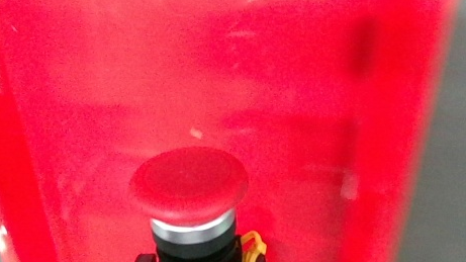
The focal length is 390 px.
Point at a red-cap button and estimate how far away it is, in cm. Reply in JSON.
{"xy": [186, 186], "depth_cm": 12.3}
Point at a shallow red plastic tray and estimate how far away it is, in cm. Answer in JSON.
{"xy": [98, 41], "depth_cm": 22.7}
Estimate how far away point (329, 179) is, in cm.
24.8
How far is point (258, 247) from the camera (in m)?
0.154
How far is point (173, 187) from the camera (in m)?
0.123
